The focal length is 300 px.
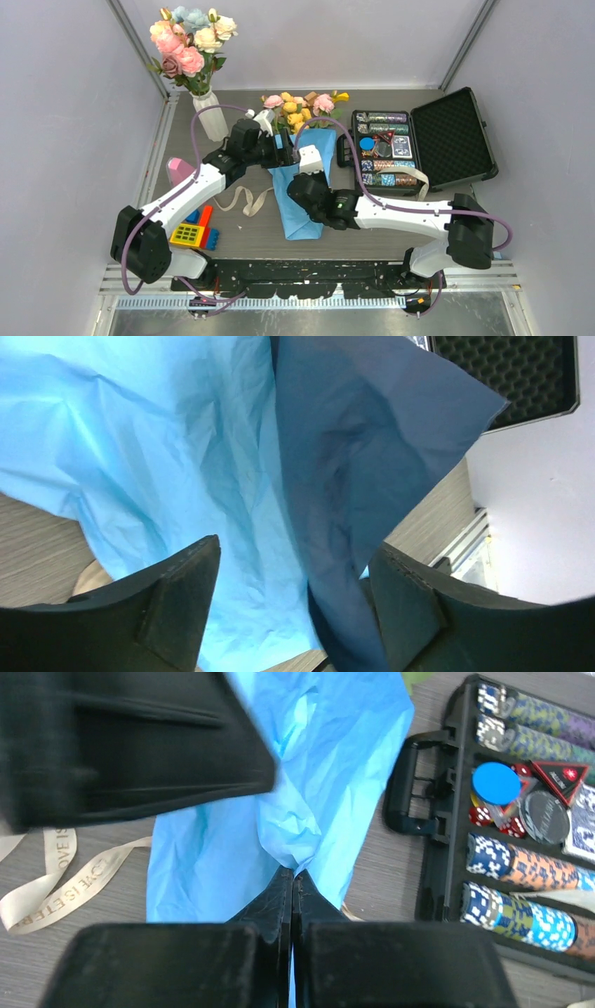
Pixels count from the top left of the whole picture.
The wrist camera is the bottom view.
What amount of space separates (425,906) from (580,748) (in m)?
0.262

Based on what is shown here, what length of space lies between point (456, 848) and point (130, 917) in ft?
1.055

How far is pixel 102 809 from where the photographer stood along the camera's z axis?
70 millimetres

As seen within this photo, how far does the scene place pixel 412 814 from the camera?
1.185 ft

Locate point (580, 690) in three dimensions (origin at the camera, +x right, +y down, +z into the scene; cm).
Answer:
(45.9, -24.6, 49.3)

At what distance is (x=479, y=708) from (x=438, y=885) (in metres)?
0.226

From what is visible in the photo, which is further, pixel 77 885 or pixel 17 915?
pixel 77 885

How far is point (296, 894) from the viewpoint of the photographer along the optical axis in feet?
0.351

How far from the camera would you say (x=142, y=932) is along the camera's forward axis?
3.4cm

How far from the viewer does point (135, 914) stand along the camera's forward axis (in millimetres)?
284

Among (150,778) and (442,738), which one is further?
(442,738)

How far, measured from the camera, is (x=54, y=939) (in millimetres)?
268

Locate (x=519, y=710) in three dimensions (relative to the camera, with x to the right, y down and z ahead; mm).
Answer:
(264, -157, 360)

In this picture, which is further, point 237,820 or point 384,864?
point 384,864

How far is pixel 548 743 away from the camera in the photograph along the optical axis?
343 mm

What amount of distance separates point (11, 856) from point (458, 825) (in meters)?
0.436

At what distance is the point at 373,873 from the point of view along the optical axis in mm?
335
